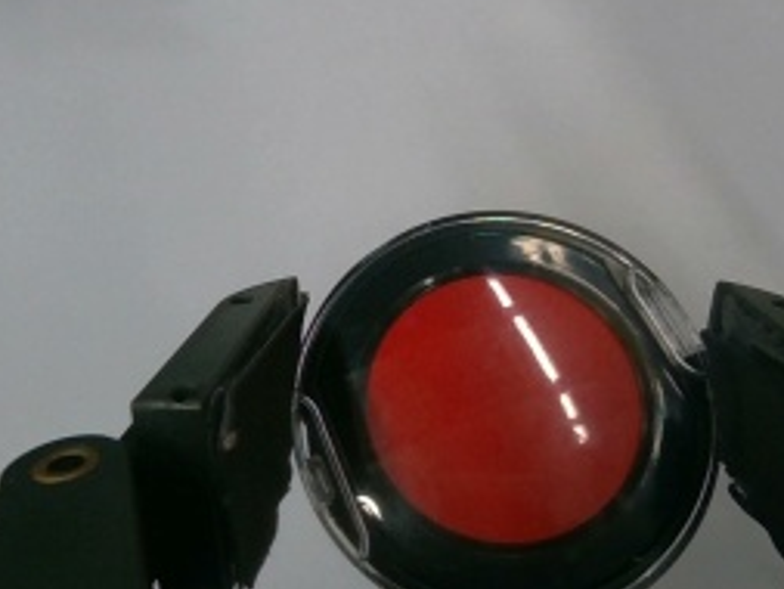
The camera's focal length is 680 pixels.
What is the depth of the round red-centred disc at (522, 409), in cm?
8.1
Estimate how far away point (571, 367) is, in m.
0.083
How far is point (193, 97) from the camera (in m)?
0.226
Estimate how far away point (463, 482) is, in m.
0.077
